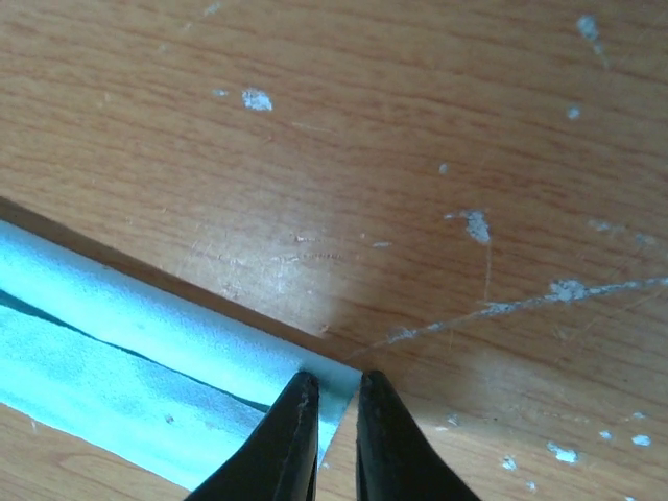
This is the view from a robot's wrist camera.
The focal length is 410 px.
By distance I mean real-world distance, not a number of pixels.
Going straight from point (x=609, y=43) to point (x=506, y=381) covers 6.5 cm.
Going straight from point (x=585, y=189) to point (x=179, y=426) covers 11.4 cm.
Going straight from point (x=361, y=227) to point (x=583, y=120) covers 4.3 cm.
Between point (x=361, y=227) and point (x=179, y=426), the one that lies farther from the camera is point (x=179, y=426).
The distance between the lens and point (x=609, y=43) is 6.2 cm.
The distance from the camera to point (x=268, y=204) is 8.5 cm.
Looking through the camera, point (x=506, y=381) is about 8.7 cm away.
